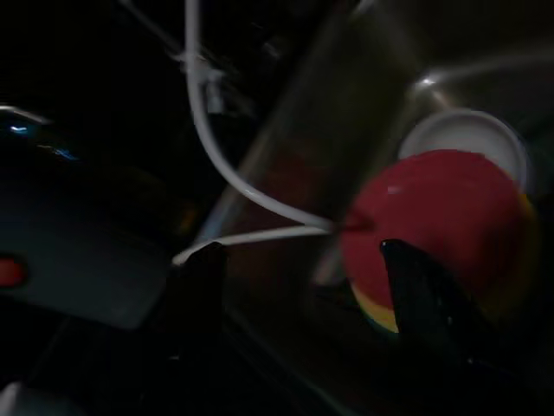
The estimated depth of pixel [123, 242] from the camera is 43 cm.
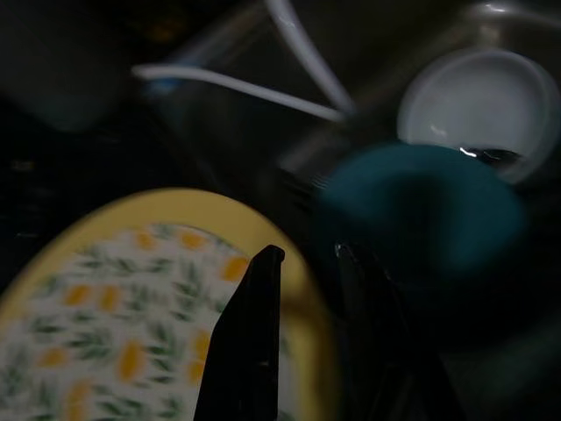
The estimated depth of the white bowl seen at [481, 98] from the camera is 42 cm.
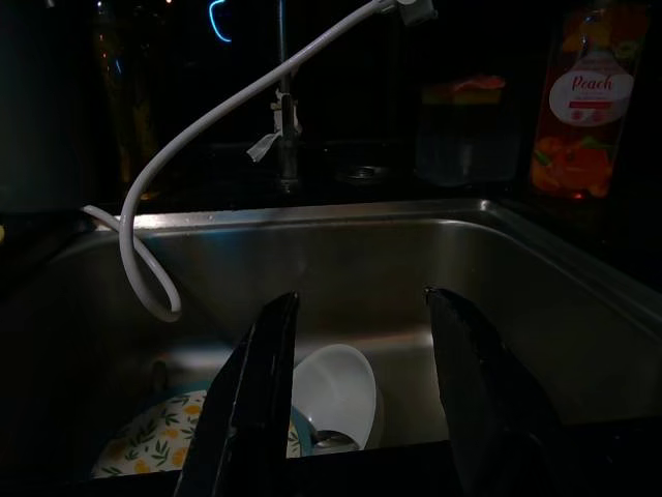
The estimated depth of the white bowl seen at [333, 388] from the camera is 49 cm.
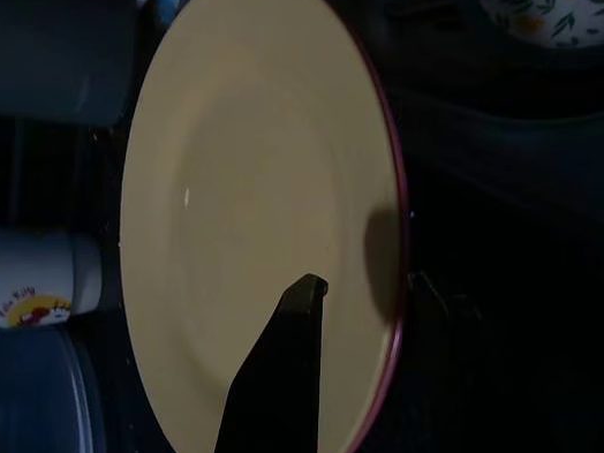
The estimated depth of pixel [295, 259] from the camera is 17 cm.
